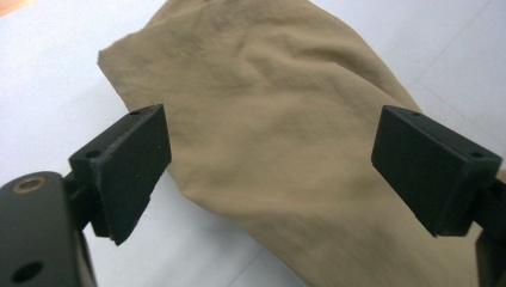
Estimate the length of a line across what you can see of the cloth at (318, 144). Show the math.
Physical size ≈ 13.1 cm
Edge pixels: (223, 216), (400, 85)
Size in pixels = √((400 - 223)² + (216 - 85)²) = 220 px
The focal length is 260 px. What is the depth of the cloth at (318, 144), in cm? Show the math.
Depth = focal length · physical size / size in pixels = 260 · 13.1 / 220 = 15.5 cm
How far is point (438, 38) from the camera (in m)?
0.262
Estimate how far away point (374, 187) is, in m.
0.143
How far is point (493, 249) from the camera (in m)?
0.061
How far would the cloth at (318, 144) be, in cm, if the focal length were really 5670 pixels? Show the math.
Depth = focal length · physical size / size in pixels = 5670 · 13.1 / 220 = 337.6 cm
